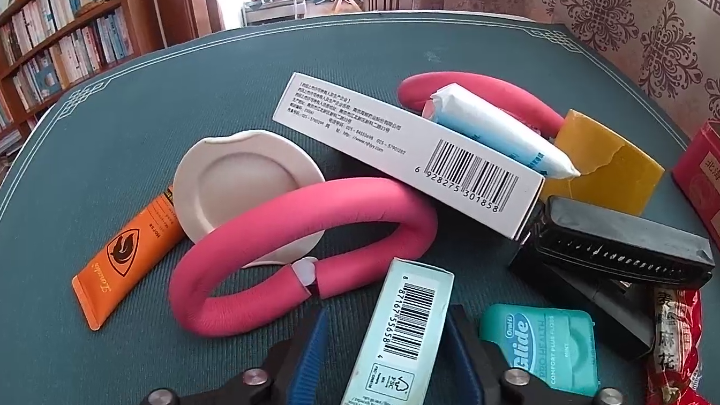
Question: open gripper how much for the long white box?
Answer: Roughly 2.4 centimeters.

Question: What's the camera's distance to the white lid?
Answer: Roughly 11.8 centimeters from the viewpoint.

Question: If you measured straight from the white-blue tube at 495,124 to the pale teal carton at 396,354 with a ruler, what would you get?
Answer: It comes to 8.4 centimeters.

